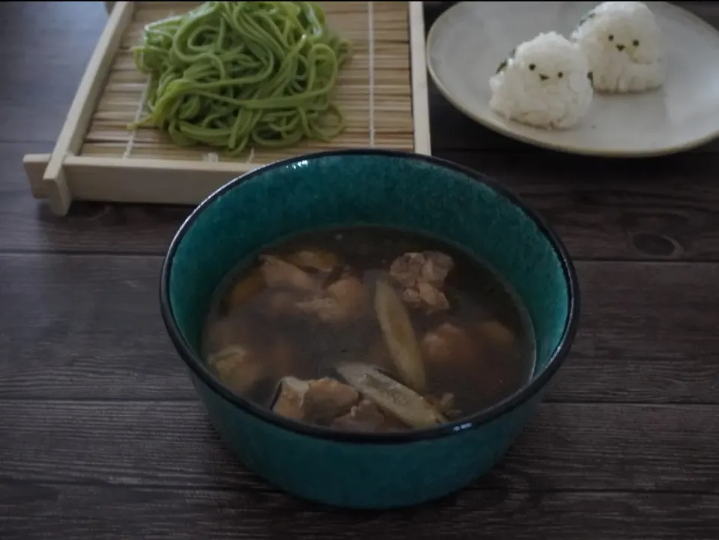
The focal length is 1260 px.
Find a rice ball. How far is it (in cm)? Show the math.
Location: (543, 84)
Endpoints: (491, 97), (588, 73)
Size in the image = √((588 - 491)² + (97 - 73)²) = 100 px
Physical size ≈ 4.9 cm
Depth = focal length × physical size / size in the image = 1260 × 4.9 / 100 = 61.7 cm
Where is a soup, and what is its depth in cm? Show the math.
Location: (369, 331)
Endpoints: (207, 324), (533, 340)
Size in the image = √((533 - 207)² + (340 - 324)²) = 326 px
Physical size ≈ 12.9 cm
Depth = focal length × physical size / size in the image = 1260 × 12.9 / 326 = 49.9 cm
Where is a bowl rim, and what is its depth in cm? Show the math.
Location: (375, 436)
Endpoints: (162, 307), (576, 322)
Size in the image = √((576 - 162)² + (322 - 307)²) = 414 px
Physical size ≈ 14.1 cm
Depth = focal length × physical size / size in the image = 1260 × 14.1 / 414 = 42.9 cm
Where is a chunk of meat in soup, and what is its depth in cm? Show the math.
Location: (314, 400)
Endpoints: (275, 400), (359, 399)
Size in the image = √((359 - 275)² + (400 - 399)²) = 84 px
Physical size ≈ 3.1 cm
Depth = focal length × physical size / size in the image = 1260 × 3.1 / 84 = 46.5 cm
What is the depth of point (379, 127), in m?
0.638
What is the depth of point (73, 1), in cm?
76.7
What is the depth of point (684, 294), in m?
0.566
